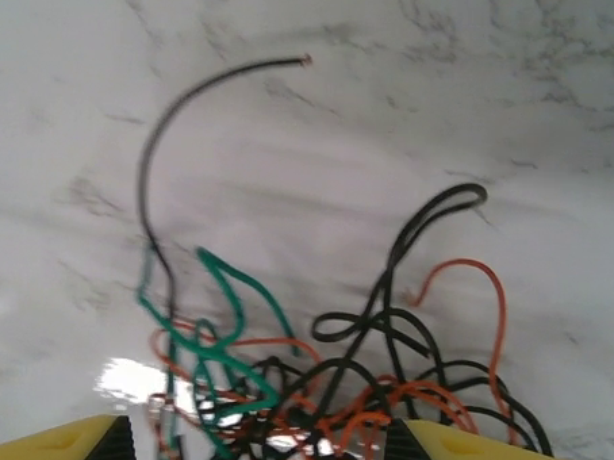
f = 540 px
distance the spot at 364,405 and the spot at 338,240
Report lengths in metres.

~0.061 m.

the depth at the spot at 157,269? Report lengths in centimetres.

~22.1 cm.

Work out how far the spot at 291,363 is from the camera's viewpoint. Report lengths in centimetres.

~21.0 cm.

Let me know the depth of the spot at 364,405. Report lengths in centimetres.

~19.5 cm.

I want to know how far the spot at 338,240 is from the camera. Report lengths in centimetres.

~20.2 cm.

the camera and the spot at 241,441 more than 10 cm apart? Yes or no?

Yes.

